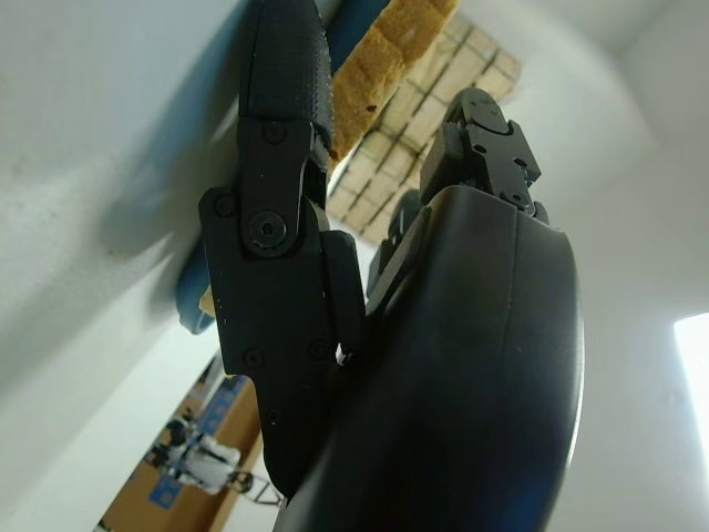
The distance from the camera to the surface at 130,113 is five centimetres.
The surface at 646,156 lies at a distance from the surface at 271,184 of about three hundred ninety-eight centimetres.
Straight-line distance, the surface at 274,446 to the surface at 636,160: three hundred ninety-four centimetres.
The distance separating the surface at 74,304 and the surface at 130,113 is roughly four centimetres.
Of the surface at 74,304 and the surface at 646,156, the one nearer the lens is the surface at 74,304.
